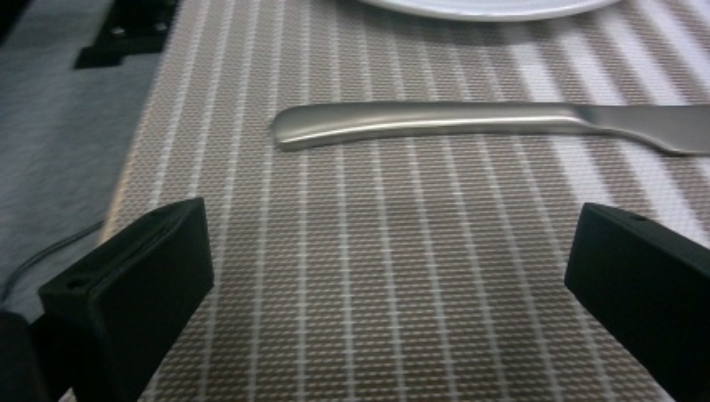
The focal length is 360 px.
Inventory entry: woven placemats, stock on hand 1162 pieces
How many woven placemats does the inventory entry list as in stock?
The entry lists 1162 pieces in stock.
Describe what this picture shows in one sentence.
A silver table knife lies on a striped woven mat near the edge of a white dish, with two dark gripper fingers in the foreground.
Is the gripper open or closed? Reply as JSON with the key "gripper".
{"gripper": "open"}
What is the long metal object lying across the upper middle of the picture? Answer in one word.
Knife
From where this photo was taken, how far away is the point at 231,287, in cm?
11.0
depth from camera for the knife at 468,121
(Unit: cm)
13.9
